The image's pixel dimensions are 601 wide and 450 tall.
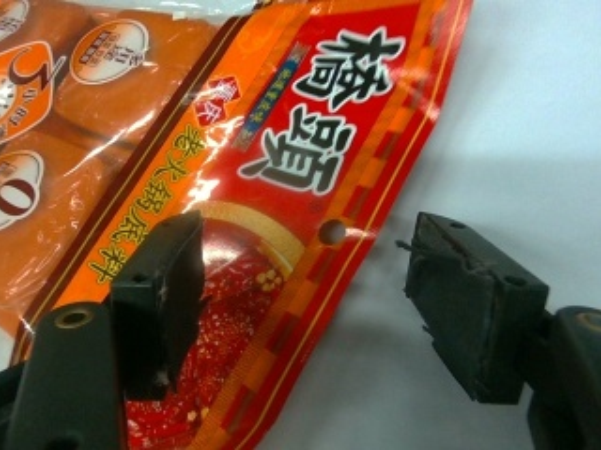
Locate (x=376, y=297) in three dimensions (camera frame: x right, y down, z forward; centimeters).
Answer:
(2.2, 2.1, 12.2)

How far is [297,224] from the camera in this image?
0.413 ft

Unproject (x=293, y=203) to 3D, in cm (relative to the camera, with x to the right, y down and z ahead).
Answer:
(-0.2, -0.7, 12.8)

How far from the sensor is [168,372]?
0.072 meters

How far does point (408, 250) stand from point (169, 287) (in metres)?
0.076

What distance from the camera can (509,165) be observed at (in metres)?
0.129

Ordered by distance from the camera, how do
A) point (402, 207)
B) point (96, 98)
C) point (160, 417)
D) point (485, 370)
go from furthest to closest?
point (96, 98) → point (402, 207) → point (160, 417) → point (485, 370)

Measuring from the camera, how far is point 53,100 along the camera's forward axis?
6.17 inches

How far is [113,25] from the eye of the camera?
0.537 feet

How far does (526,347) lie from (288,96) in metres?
0.103

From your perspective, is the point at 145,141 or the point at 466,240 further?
the point at 145,141

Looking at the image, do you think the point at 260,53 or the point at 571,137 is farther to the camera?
the point at 260,53

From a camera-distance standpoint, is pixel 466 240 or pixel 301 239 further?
pixel 301 239

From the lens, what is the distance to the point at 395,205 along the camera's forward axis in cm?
13.2

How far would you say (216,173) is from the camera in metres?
0.135

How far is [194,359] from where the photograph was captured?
11.5 cm

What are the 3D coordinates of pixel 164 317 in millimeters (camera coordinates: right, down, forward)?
(-24, 16, 70)

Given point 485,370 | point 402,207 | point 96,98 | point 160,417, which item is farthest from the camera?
point 96,98

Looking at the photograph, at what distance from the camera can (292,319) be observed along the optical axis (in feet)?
0.384

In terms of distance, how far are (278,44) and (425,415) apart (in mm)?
129

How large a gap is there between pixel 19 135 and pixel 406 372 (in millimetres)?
165

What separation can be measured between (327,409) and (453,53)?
11.4cm
